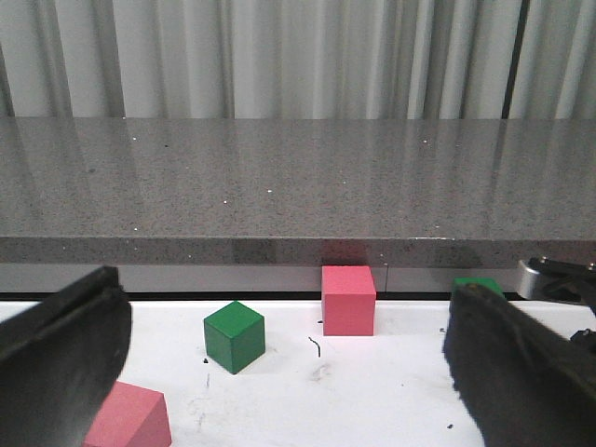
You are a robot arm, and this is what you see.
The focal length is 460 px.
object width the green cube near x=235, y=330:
3 in.
